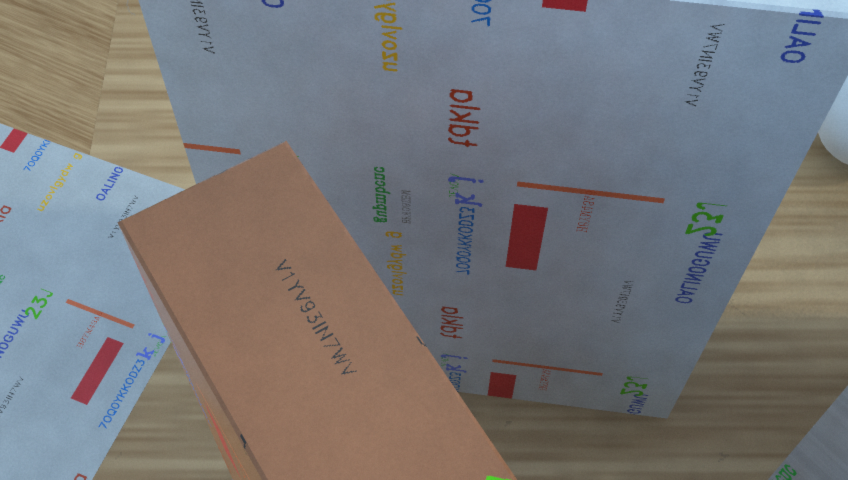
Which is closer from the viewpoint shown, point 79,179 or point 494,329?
point 494,329

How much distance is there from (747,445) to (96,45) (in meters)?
0.317

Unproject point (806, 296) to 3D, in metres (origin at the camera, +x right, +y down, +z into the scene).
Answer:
(0.147, 0.022, 0.427)

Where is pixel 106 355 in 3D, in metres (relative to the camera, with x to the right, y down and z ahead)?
(-0.118, 0.043, 0.413)

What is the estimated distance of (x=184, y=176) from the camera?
17.84 inches

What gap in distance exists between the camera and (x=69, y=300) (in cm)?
42.4

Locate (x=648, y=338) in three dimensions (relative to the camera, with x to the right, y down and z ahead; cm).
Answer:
(7.0, 3.1, 34.8)

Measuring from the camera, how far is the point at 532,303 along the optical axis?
0.339 m

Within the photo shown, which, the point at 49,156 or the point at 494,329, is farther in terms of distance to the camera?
the point at 49,156

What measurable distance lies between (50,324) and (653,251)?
23.5cm

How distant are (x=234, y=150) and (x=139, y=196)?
173mm

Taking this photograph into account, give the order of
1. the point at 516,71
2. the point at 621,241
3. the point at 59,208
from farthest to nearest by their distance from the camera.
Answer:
the point at 59,208, the point at 621,241, the point at 516,71

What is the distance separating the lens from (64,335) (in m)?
0.417

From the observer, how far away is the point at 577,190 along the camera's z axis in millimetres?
283

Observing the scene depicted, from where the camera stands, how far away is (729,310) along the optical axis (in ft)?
1.389

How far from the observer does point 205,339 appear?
0.199 m

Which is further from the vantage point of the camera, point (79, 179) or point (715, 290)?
point (79, 179)

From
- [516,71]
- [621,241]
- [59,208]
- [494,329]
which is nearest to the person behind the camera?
[516,71]

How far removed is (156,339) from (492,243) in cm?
16.3

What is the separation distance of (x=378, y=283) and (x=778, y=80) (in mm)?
99

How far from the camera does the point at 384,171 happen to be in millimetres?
287

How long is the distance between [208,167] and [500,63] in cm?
9.3

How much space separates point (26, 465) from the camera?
391 mm
